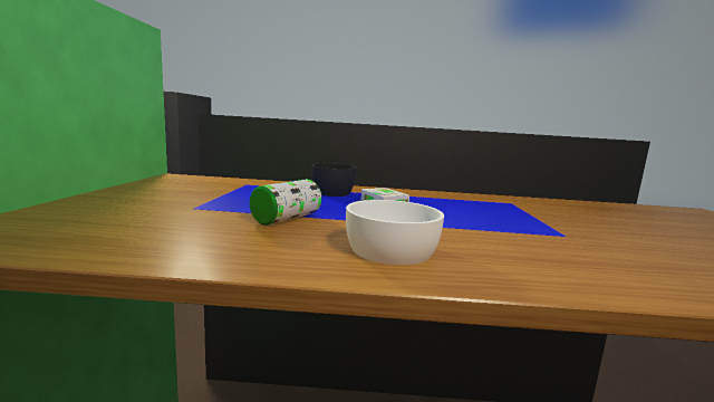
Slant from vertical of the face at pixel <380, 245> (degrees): 10
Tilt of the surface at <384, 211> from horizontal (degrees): 86
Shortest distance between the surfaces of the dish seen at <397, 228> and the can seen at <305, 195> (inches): 4.7
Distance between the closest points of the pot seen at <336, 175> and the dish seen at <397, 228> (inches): 11.5
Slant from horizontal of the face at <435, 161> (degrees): 90
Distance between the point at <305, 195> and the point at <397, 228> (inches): 9.5
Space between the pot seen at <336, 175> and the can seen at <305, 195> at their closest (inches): 6.0
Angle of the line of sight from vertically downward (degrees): 78
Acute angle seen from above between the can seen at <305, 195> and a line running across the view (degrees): 57
